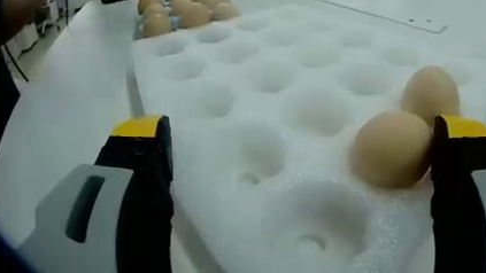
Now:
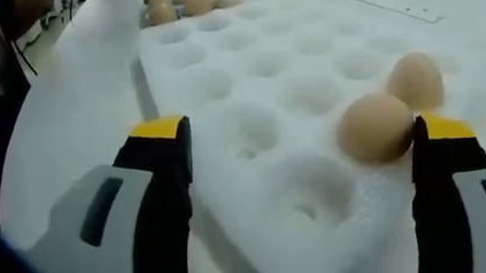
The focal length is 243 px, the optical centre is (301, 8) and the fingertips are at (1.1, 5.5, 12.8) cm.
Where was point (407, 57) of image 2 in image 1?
[421, 71]
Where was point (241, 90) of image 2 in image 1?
[243, 107]
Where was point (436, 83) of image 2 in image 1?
[451, 96]
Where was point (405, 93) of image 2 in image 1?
[421, 109]
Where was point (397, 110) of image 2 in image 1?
[415, 128]
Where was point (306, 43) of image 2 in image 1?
[311, 56]
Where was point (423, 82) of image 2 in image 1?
[439, 95]
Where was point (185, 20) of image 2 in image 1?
[181, 31]
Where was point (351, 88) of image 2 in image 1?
[361, 106]
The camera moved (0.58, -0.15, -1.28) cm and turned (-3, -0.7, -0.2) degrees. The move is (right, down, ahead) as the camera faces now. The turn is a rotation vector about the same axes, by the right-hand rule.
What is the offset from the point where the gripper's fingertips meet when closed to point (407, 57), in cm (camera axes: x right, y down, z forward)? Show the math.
In image 1: (421, 71)
Lens distortion: too large to triangulate
Depth: about 15.4 cm
Right of the camera: about 7.3 cm
Down from the camera: about 3.4 cm
From the fingertips = (right, down, depth) - fingertips = (7.3, 3.4, 15.4) - (1.1, 5.5, 12.8) = (6.2, -2.1, 2.6) cm
Would the fingertips close on that exact spot? no
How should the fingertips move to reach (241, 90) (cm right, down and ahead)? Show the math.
In image 1: (243, 107)
Lens distortion: small
With the camera's turn undone = (243, 107) rotated by (3, 0.7, 0.2) degrees = (247, 92)
Disparity in x = 247 - 241 = 6 px, too small to triangulate
Depth: about 16.1 cm
Right of the camera: about -4.2 cm
Down from the camera: about 5.8 cm
From the fingertips = (right, down, depth) - fingertips = (-4.2, 5.8, 16.1) - (1.1, 5.5, 12.8) = (-5.3, 0.3, 3.3) cm
Would the fingertips close on that exact spot? no
